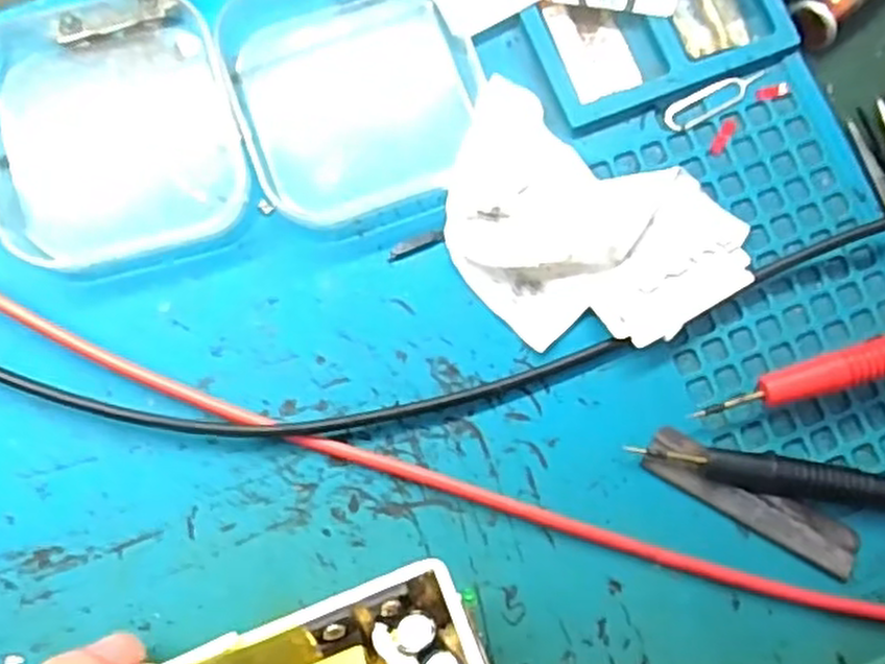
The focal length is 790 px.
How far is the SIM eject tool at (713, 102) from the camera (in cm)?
21.7
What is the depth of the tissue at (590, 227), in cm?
20.7
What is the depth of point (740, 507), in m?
0.20
